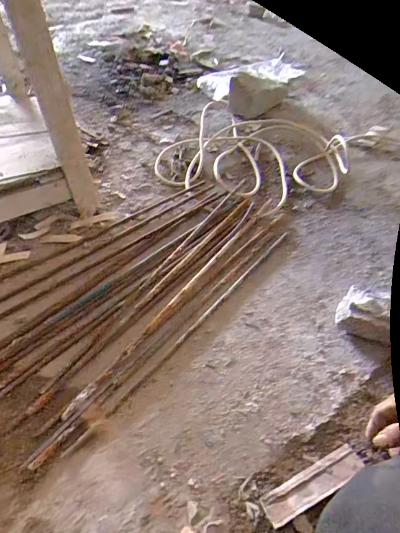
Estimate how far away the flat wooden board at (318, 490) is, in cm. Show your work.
Edge pixels: (265, 515), (358, 455)
Real size: about 15.9 cm
Size in the image = sqrt((358 - 265)^2 + (515 - 455)^2) = 111 px
Focal length: about 370 px
Depth = focal length * real size / size in the image = 370 * 15.9 / 111 = 53.0 cm
